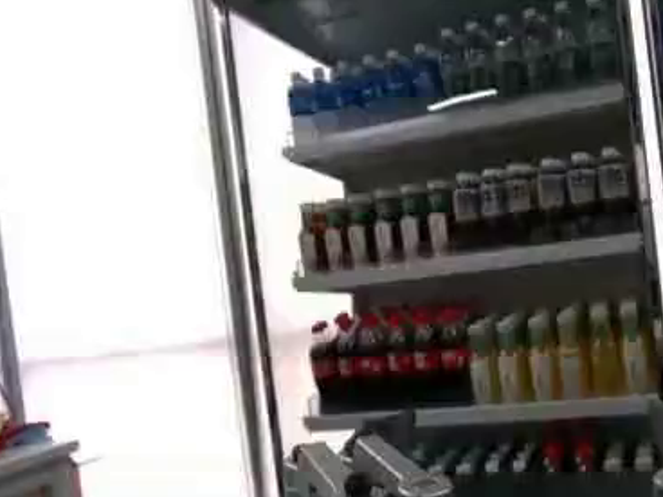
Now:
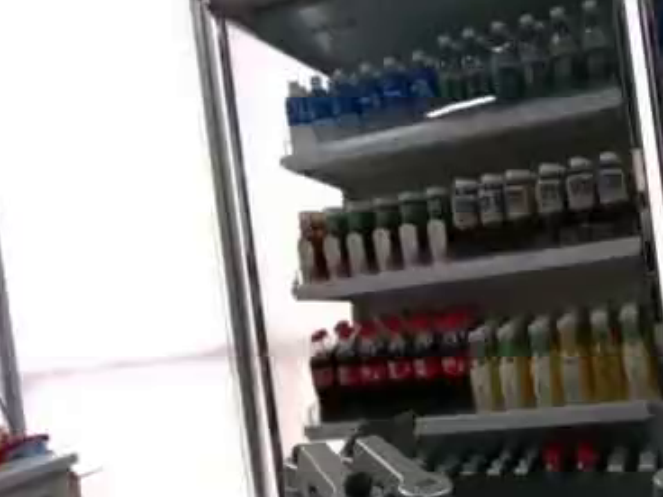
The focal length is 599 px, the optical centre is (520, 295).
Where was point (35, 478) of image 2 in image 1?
[35, 464]
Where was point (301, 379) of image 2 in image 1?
[301, 369]
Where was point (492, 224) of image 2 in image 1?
[493, 218]
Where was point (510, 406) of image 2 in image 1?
[509, 399]
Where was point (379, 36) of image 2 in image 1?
[381, 29]
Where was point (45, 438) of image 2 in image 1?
[46, 425]
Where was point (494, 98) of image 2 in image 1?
[496, 92]
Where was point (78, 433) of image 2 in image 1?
[78, 420]
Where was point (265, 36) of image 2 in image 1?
[268, 27]
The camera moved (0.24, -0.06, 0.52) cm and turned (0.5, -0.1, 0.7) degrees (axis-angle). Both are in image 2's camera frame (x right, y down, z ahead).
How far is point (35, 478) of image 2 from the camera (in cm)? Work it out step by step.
In image 1: (35, 464)
Lens distortion: too large to triangulate
Estimated depth ≈ 119.6 cm
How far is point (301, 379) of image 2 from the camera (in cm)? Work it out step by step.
In image 1: (301, 369)
Lens distortion: small
With the camera's turn undone = (301, 369) rotated by (-0.5, 0.1, -0.7) degrees = (303, 377)
Parallax in x = 303 − 301 = 2 px, too small to triangulate
Estimated depth ≈ 224.1 cm
